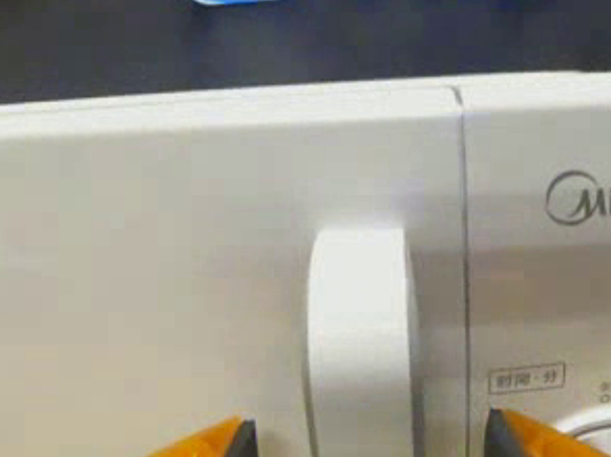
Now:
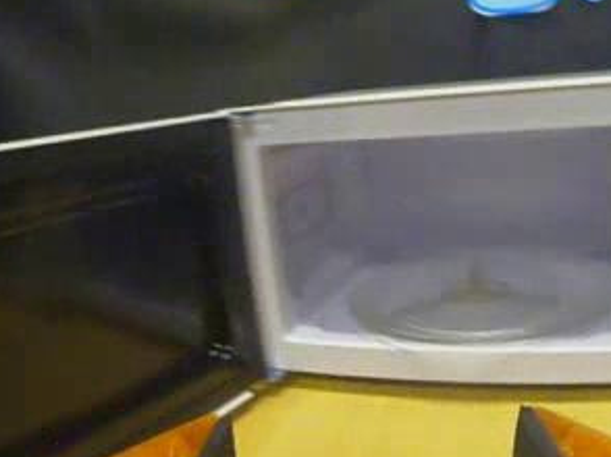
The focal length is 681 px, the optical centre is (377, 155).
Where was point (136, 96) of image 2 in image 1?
out of view
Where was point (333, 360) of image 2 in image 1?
out of view
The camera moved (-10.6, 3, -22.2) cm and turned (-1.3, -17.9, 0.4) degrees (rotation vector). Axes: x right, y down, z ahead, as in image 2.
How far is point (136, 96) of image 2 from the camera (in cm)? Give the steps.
In image 1: out of view, so can't triangulate
Depth by eye ≈ 98.7 cm
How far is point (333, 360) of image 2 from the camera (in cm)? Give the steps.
In image 1: out of view, so can't triangulate
Depth by eye ≈ 46.4 cm
